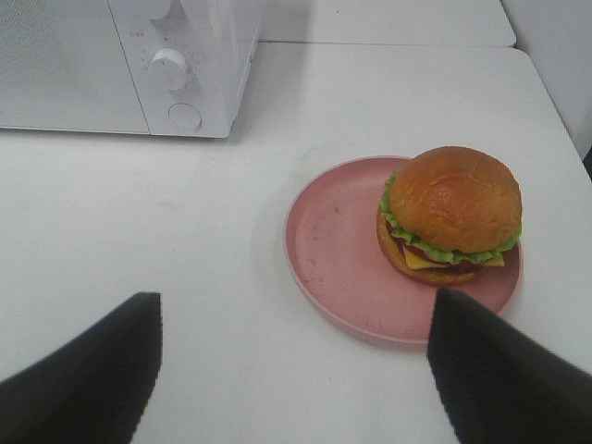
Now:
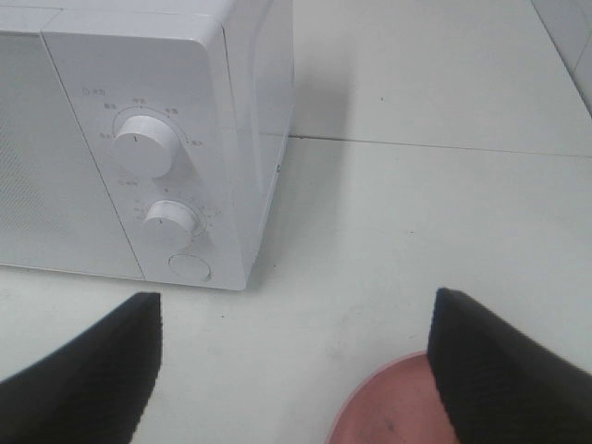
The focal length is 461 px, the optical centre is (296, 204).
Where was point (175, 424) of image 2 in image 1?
[181, 218]
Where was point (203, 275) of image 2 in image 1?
[196, 124]
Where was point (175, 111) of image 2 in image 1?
out of view
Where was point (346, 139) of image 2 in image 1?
[307, 42]
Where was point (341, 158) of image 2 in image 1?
[303, 55]
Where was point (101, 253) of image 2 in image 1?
[115, 108]
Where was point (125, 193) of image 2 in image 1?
[134, 45]
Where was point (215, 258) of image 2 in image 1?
[204, 105]
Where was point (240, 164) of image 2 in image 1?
[219, 22]
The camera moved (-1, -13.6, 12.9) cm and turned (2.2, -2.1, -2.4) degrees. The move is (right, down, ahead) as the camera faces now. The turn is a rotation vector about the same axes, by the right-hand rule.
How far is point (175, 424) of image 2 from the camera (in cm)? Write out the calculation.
Match in image 1: (181, 218)
Lens distortion: small
Corrected for the turn = (181, 218) rotated by (-2.2, 2.1, 2.4) degrees = (198, 231)
Disparity in y = 231 − 424 = -193 px
Pixels from centre = 231 − 204 = 27 px
Depth = (focal length × move down − pixels from centre × move ahead) ÷ disparity = (461 × (-13.6) − 27 × 12.9) ÷ (-193) = (-6269.6 − 348.3) ÷ (-193) = -6617.9 ÷ (-193) = 34.3 cm
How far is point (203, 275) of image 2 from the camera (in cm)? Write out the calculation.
Match in image 1: (196, 124)
Lens distortion: small
Corrected for the turn = (196, 124) rotated by (-2.2, 2.1, 2.4) degrees = (217, 139)
Disparity in y = 139 − 275 = -136 px
Pixels from centre = 139 − 204 = -65 px
Depth = (focal length × move down − pixels from centre × move ahead) ÷ disparity = (461 × (-13.6) − (-65) × 12.9) ÷ (-136) = (-6269.6 − (-838.5)) ÷ (-136) = -5431.1 ÷ (-136) = 39.9 cm
